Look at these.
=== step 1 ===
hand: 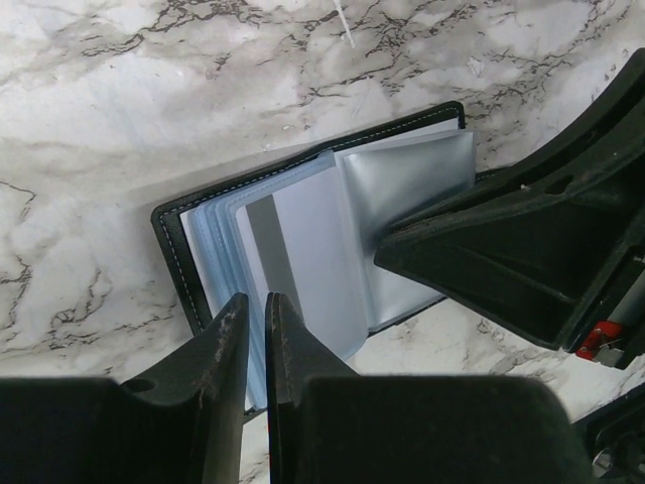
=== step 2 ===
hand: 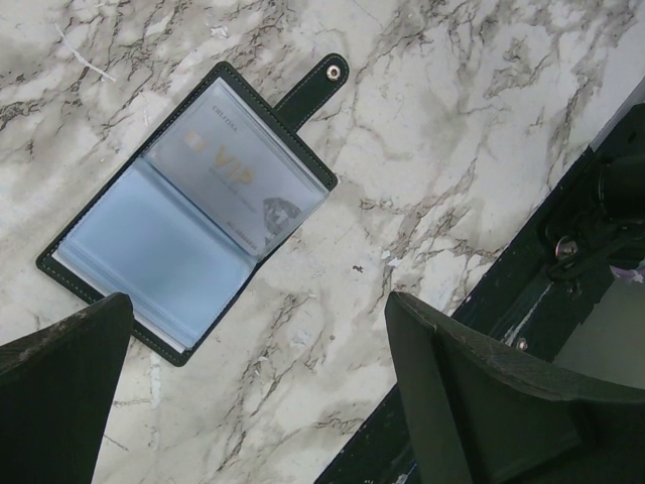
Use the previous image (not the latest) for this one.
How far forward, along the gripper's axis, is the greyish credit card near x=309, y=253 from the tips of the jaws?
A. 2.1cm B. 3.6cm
B
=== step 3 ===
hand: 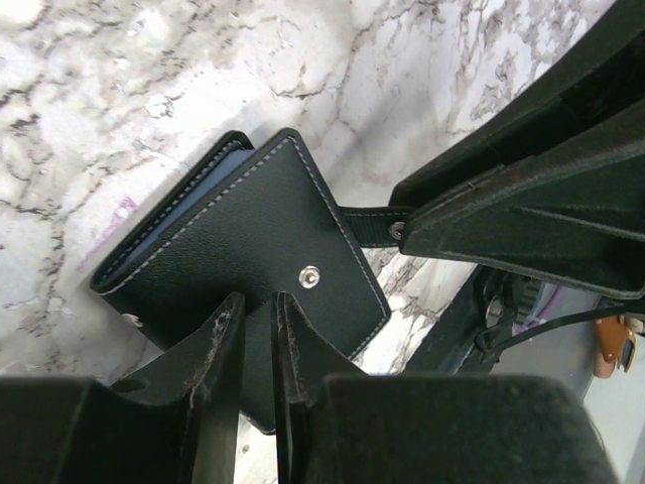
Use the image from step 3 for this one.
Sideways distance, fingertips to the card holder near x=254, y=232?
0.2cm left.
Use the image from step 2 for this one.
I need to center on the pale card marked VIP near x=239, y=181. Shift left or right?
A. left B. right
A
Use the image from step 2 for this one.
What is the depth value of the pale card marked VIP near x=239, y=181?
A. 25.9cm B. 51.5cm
A
